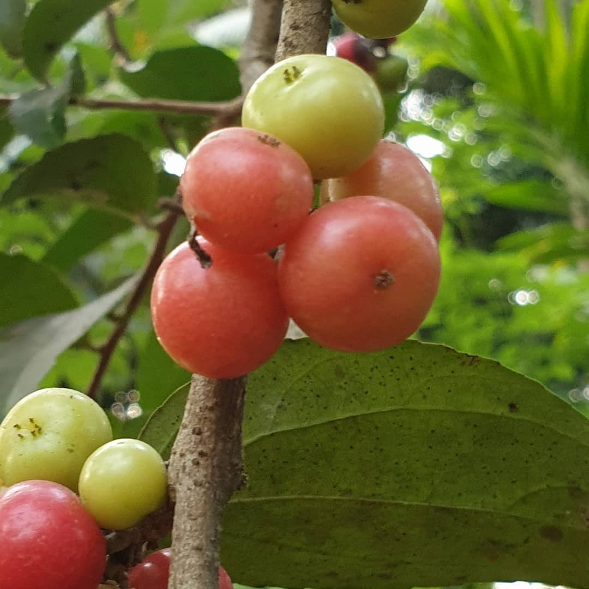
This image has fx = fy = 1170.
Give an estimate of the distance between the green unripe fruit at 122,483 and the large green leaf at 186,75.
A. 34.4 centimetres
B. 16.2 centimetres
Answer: B. 16.2 centimetres
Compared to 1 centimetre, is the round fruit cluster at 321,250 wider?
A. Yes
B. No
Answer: A. Yes
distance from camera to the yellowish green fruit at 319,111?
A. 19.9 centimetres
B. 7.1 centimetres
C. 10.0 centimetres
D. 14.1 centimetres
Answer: D. 14.1 centimetres
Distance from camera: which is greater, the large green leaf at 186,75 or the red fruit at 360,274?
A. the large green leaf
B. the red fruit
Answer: A. the large green leaf
